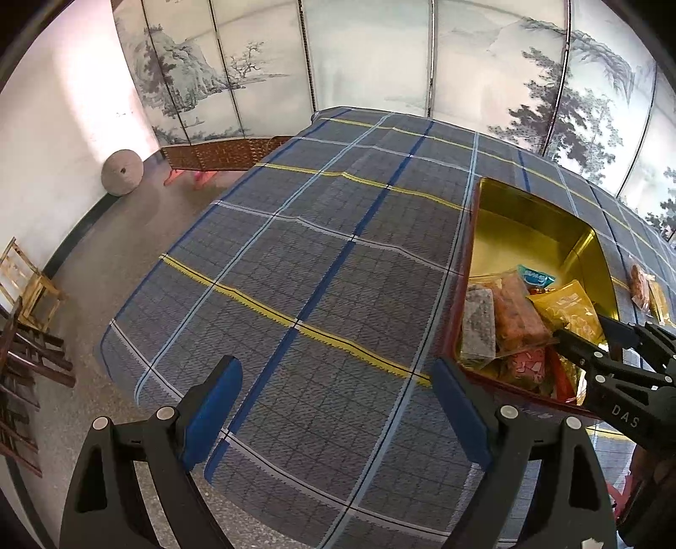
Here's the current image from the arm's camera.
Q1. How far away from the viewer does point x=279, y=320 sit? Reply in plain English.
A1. The camera sees point x=279, y=320 at a depth of 21.5 cm.

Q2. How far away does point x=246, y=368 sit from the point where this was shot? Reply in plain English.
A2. Looking through the camera, point x=246, y=368 is about 19.1 cm away.

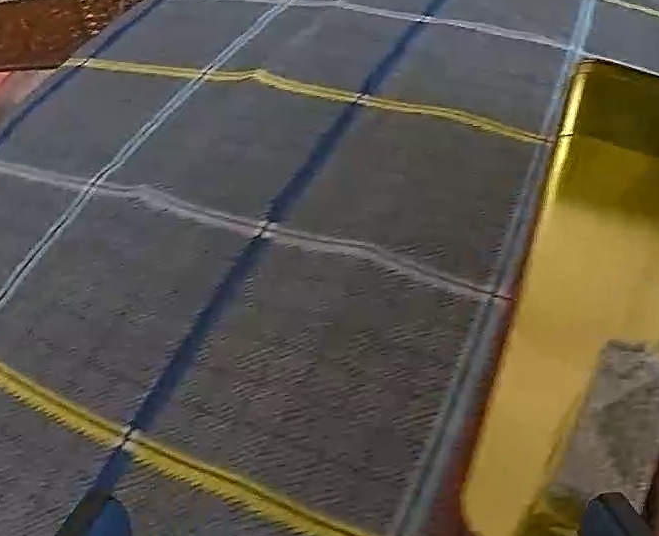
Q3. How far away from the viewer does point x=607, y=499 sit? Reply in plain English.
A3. The camera sees point x=607, y=499 at a depth of 9.3 cm.

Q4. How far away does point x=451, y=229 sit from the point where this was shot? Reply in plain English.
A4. Looking through the camera, point x=451, y=229 is about 26.1 cm away.

